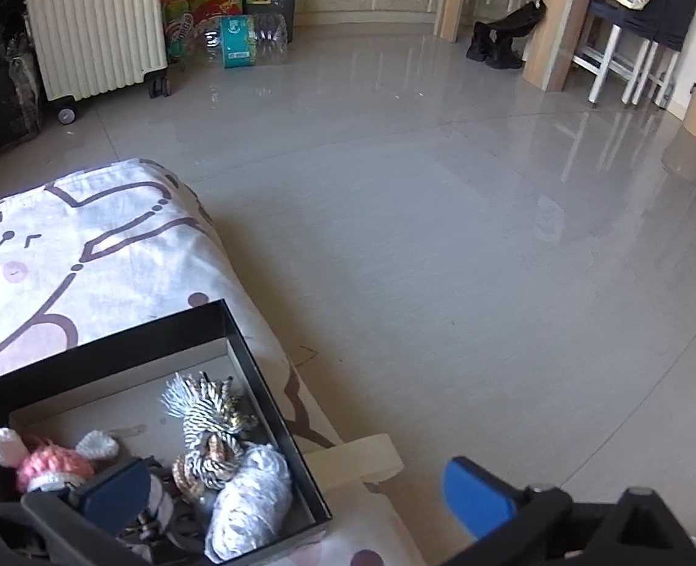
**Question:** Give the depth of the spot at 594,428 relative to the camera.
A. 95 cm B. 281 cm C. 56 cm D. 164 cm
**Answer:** C

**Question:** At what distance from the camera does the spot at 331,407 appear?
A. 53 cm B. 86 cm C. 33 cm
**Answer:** A

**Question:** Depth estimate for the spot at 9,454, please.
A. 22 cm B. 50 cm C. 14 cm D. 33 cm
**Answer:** A

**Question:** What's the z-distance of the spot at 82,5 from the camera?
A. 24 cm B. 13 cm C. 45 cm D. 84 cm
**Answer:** D

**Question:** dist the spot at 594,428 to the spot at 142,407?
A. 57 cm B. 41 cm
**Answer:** A

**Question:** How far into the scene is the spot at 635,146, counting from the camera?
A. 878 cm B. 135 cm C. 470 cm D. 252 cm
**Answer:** B

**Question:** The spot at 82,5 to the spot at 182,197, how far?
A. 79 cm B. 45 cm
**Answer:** A

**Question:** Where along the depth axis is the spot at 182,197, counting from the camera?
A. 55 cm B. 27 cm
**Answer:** A

